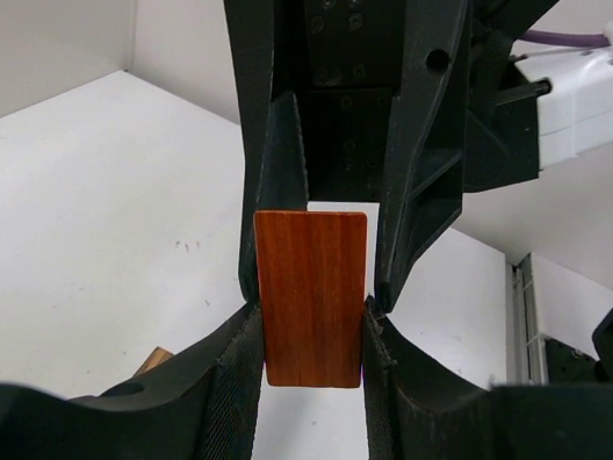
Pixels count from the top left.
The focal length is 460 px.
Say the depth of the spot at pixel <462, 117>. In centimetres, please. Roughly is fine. about 17 centimetres
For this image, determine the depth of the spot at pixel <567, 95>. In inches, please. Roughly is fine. about 10 inches
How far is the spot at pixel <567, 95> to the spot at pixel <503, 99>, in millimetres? about 36 millimetres
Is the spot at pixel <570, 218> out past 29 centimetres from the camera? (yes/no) yes
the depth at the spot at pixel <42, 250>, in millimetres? about 458 millimetres
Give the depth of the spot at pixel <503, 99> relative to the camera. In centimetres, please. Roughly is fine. about 25 centimetres
